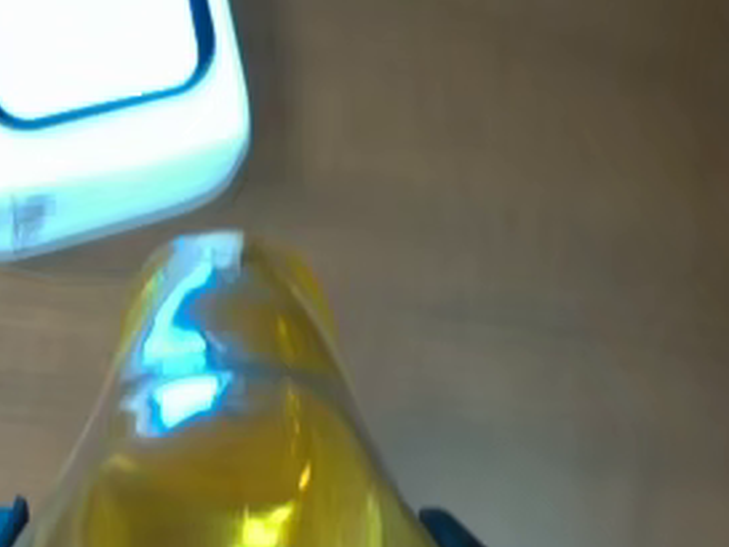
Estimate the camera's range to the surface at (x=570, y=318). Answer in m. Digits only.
0.373
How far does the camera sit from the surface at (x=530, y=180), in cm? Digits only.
37.5
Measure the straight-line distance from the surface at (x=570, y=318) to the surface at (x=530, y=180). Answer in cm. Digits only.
5.9
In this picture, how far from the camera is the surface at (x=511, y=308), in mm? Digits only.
362
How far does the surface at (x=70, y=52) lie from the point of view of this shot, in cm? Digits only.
23.3
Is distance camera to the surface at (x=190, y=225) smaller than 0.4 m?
Yes.
